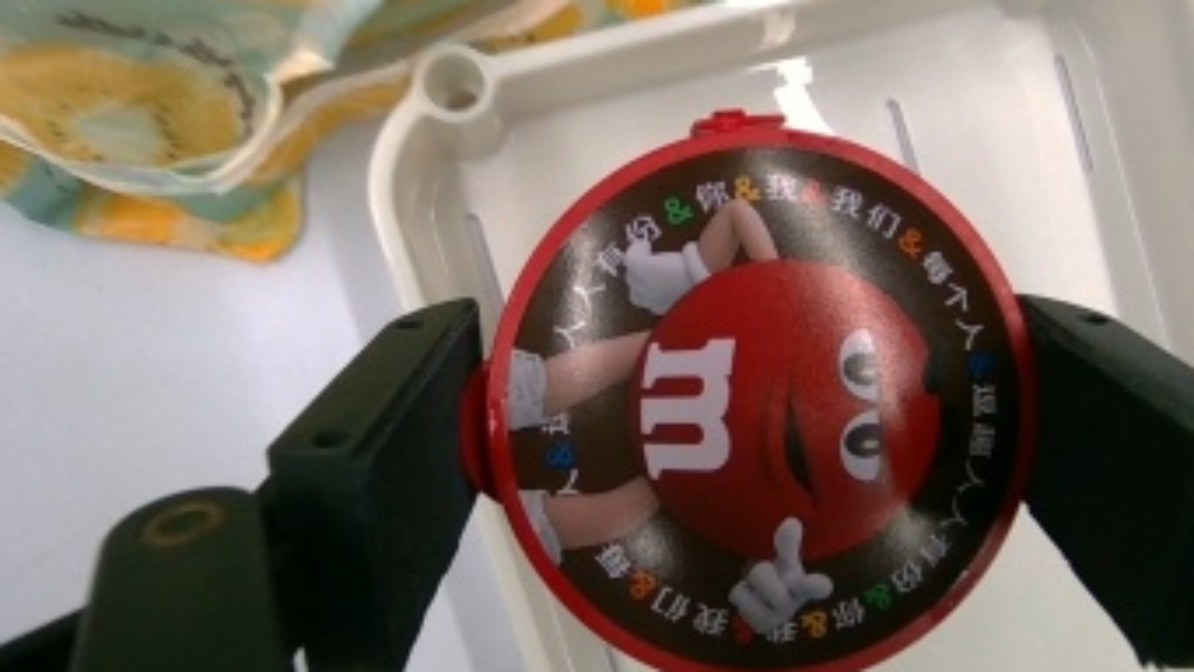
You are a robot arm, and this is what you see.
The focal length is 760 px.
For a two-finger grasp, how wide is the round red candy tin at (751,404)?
6.3 centimeters
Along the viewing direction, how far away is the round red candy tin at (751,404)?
8.6 centimeters
